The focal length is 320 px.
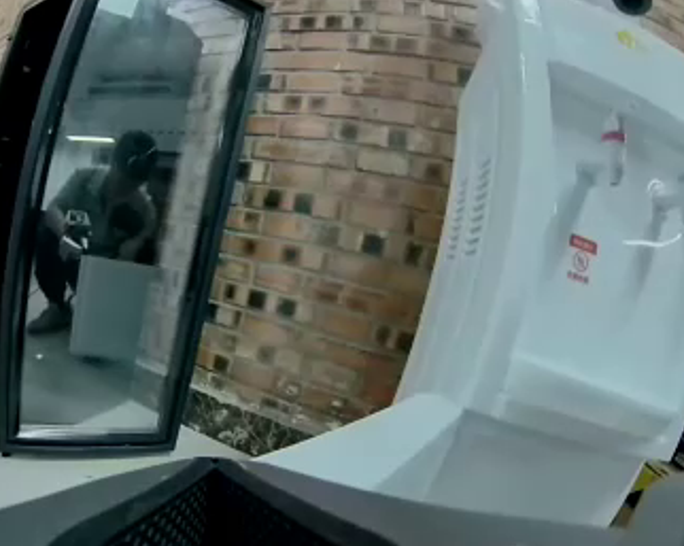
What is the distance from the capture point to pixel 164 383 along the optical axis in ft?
1.861

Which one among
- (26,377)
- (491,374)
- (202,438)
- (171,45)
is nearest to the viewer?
(491,374)

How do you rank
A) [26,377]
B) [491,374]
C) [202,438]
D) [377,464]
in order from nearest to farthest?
[377,464] < [491,374] < [26,377] < [202,438]

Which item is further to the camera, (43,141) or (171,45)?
(171,45)

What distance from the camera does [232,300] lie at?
0.746 m

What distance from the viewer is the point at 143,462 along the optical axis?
0.517m

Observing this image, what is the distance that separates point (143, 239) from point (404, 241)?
1.743 ft

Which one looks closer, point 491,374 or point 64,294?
point 491,374

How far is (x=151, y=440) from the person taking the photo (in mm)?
543

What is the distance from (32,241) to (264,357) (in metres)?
0.560

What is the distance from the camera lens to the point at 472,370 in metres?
0.303

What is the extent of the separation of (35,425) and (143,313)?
323 millimetres

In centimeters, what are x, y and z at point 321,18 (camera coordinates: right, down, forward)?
(0.1, -65.3, 74.1)

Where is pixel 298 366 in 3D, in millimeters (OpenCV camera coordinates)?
(-93, 217, 730)

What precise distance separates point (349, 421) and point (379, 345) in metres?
0.190

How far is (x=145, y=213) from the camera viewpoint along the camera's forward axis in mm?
503

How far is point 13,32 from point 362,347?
1.155 metres

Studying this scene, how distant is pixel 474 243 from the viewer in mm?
396

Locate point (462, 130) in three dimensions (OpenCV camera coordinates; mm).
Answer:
(209, -232, 545)

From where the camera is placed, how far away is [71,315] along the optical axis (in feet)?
1.364

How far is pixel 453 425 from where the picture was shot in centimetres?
27.9

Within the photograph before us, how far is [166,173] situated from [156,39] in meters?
0.268

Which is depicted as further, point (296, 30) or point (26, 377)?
point (296, 30)
